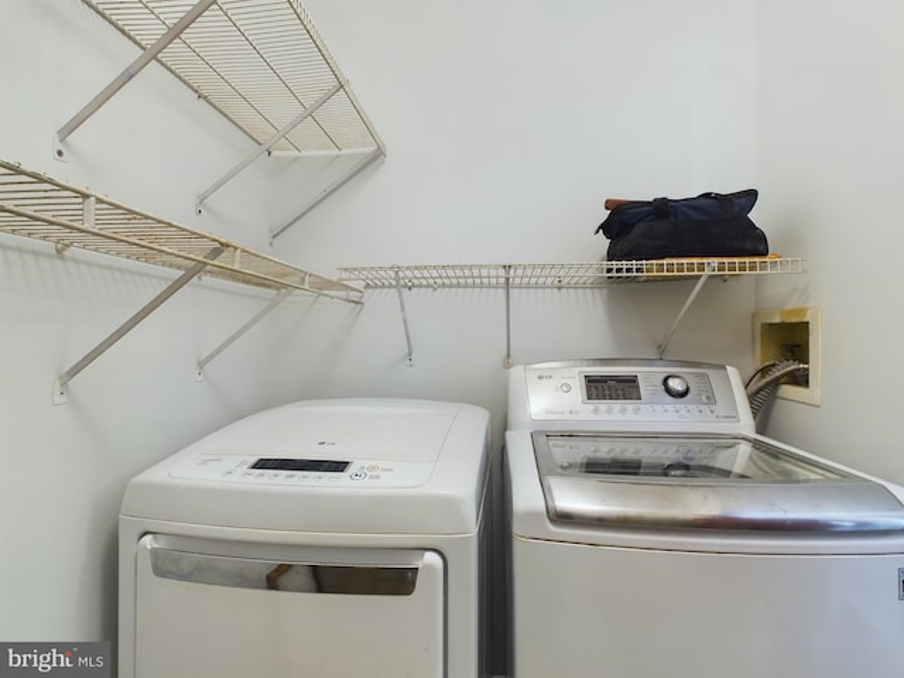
(1) Estimate, in the real 3D scene, the distance from the white wire shelf located at 560,273 to the metal shelf support rod located at 134,321. (in metres) A rough figure will do. Answer in a sentence.
Solution: As the crow flies, the white wire shelf located at 560,273 to the metal shelf support rod located at 134,321 is 1.0 m.
(2) Compute the depth of the spot at 572,531 in camera coordinates. (in metres) A rough figure will do. Answer in a sentence.
Solution: The z-distance from the camera to the spot at 572,531 is 0.8 m.
(3) What's the camera depth reading for the washer drawer handle located at 283,574? (in metres) A rough figure will do. Answer in a sentence.
Solution: The z-distance from the camera to the washer drawer handle located at 283,574 is 0.8 m.
(4) What's the range from the camera to the white wire shelf located at 560,273? (in metres) A rough figure will do. Answer in a sentence.
Solution: The white wire shelf located at 560,273 appears at a camera distance of 1.5 m.
